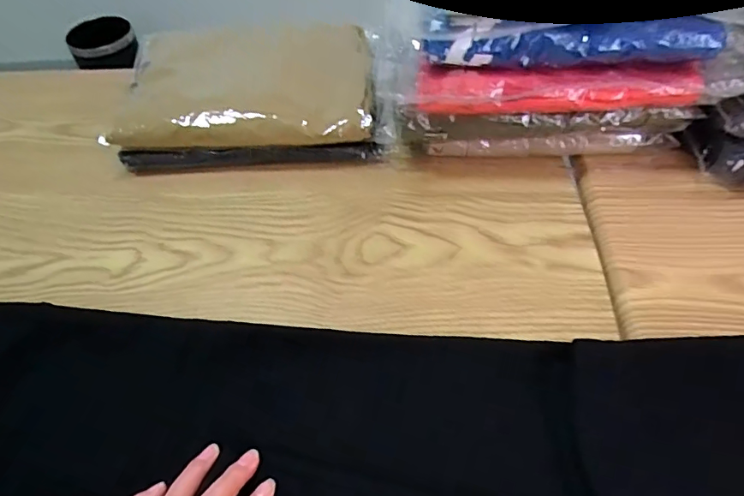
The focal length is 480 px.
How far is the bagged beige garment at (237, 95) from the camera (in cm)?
52.9
